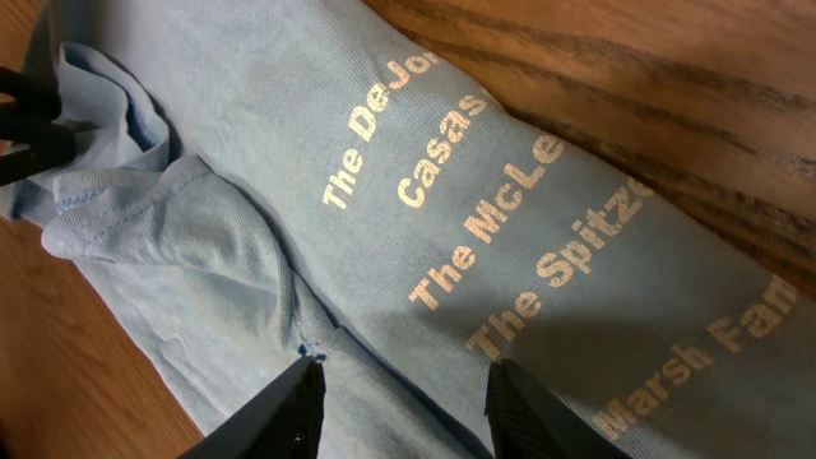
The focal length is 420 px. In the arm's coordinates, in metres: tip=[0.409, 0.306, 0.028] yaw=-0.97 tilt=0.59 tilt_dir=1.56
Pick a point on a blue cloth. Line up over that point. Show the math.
Blue cloth: at (375, 230)
Where the gripper would land: (438, 350)
Offset right in the image ≈ -0.020 m
Offset up in the image ≈ 0.032 m
Image right, in the arm's axes = (cos(yaw), sin(yaw)) = (cos(-0.97), sin(-0.97)) = (0.565, -0.825)
Image up, in the arm's axes = (-sin(yaw), cos(yaw)) = (0.825, 0.565)
Move = offset right × image right + offset up × image up = -0.020 × (0.565, -0.825) + 0.032 × (0.825, 0.565) = (0.015, 0.035) m
Goal = tip + move = (0.409, 0.306) + (0.015, 0.035) = (0.424, 0.341) m
Length of the move = √(0.015² + 0.035²) = 0.038 m
Already lined up (within 0.02 m)? 0.038 ≥ 0.02, so no
